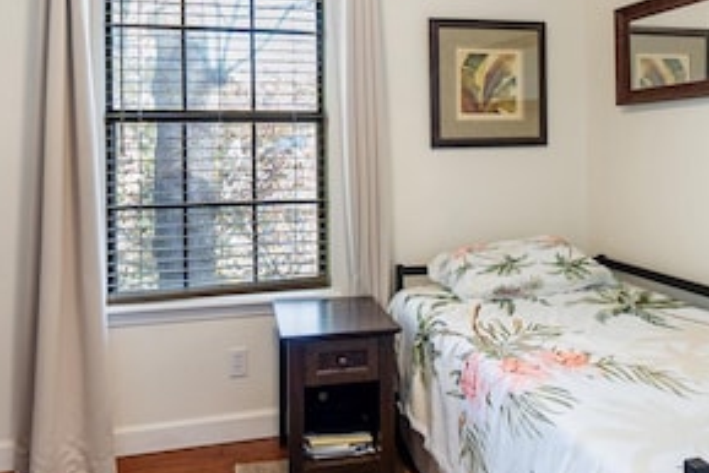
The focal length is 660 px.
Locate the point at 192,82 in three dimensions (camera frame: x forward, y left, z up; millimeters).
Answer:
(3002, 719, 712)

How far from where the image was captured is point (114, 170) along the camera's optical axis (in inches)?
118

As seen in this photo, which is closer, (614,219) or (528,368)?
(528,368)

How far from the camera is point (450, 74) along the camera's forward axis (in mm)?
3089

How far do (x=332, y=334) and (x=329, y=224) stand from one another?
78 centimetres

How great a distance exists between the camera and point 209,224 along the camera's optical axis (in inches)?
122

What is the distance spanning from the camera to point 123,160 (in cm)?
299

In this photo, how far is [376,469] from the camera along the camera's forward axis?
2.71 metres

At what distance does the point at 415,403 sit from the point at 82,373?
1338 millimetres

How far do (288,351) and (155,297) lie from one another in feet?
2.86

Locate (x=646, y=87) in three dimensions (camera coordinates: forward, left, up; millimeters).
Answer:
(2737, -1290, 659)

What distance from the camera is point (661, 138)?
2.72 metres

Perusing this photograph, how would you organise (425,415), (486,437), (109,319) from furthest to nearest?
(109,319) → (425,415) → (486,437)

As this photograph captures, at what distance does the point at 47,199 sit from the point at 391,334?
56.0 inches

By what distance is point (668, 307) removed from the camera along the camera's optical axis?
2.53 m

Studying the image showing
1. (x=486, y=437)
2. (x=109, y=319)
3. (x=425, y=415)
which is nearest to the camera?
(x=486, y=437)

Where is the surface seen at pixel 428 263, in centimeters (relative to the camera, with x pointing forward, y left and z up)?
(320, -36, -11)

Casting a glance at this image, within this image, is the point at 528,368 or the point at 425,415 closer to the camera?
the point at 528,368

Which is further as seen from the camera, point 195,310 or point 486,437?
point 195,310

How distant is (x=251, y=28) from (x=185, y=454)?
1.88 meters

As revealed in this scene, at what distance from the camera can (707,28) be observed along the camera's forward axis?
2.36m

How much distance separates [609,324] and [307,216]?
147cm

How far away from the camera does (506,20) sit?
3131 millimetres
